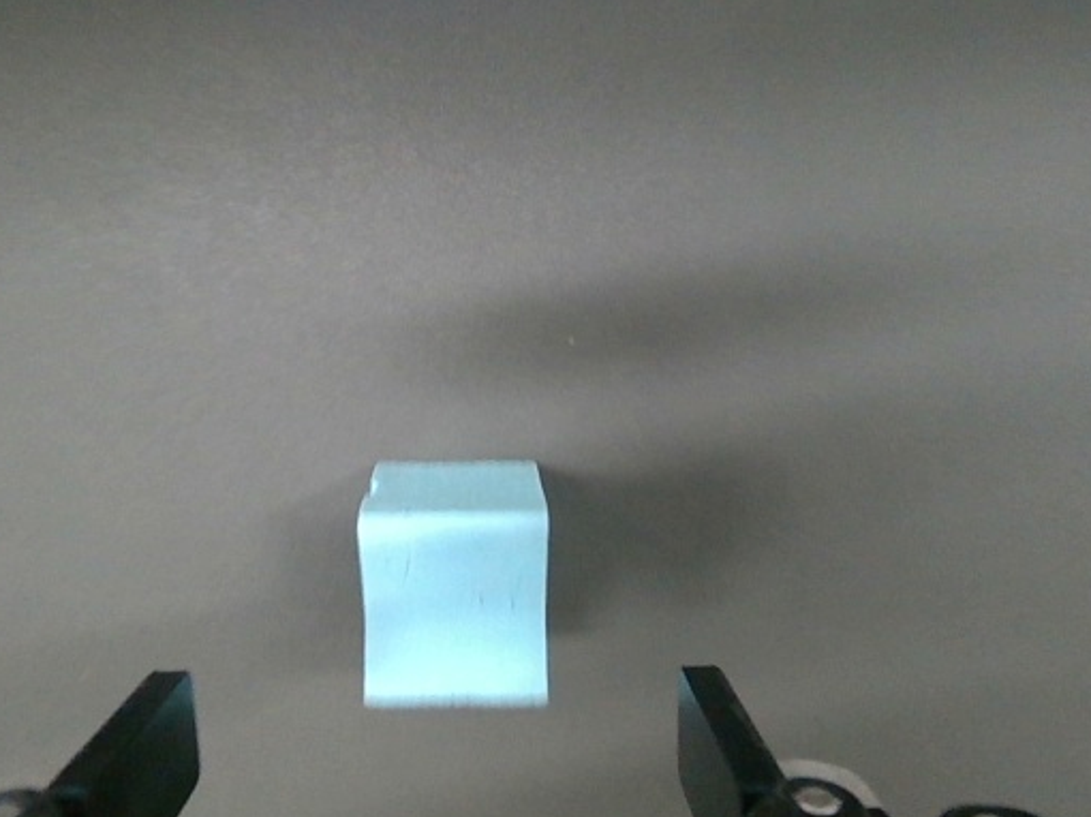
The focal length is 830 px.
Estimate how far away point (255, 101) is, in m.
0.274
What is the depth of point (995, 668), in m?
0.316
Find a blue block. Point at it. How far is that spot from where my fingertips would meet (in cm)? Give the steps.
Where the fingertips would meet: at (440, 722), depth ~ 16.4 cm
Blue block: at (450, 533), depth ~ 24.2 cm
Ahead = object depth - fingertip depth = 24.2 - 16.4 = 7.8 cm
Right of the fingertips ~ -0.2 cm
Down from the fingertips ~ -2.6 cm
Total distance = sqrt(ahead**2 + right**2 + down**2) = sqrt(7.8**2 + (-0.2)**2 + (-2.6)**2) = 8.2 cm
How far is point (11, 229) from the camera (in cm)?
28.0
